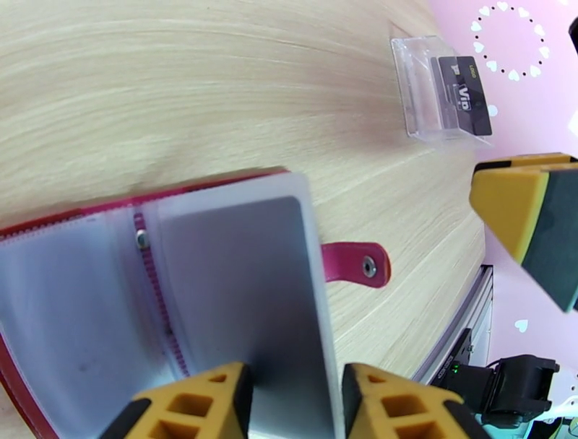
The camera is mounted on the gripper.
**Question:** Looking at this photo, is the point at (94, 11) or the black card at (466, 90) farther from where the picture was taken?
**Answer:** the black card at (466, 90)

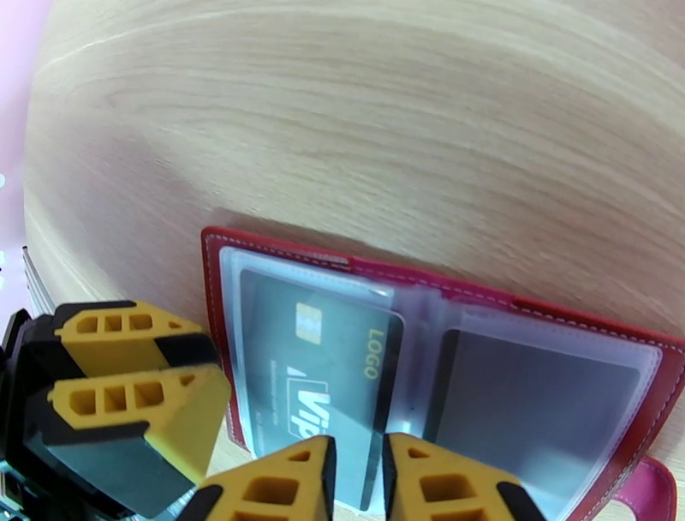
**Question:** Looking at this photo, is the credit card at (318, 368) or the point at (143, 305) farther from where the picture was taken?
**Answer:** the point at (143, 305)

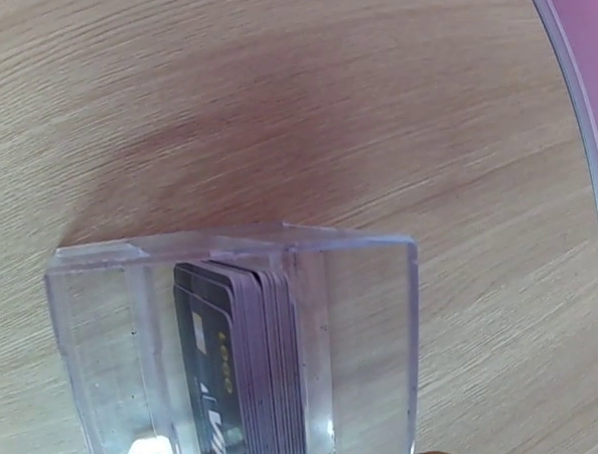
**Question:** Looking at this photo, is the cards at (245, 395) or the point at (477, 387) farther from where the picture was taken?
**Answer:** the point at (477, 387)

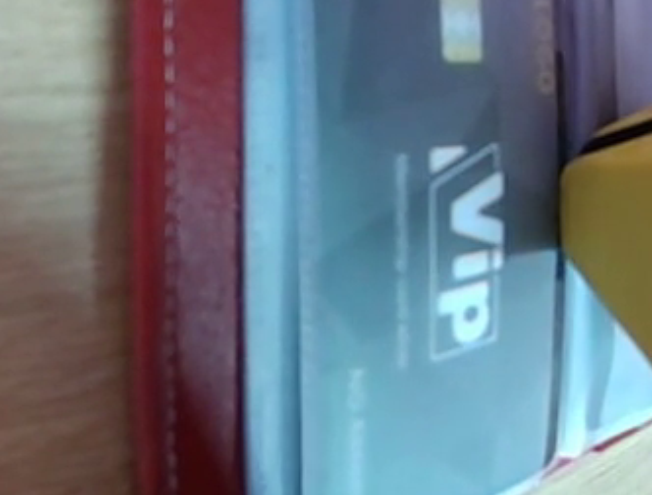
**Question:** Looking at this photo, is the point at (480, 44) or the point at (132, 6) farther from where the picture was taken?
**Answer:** the point at (480, 44)

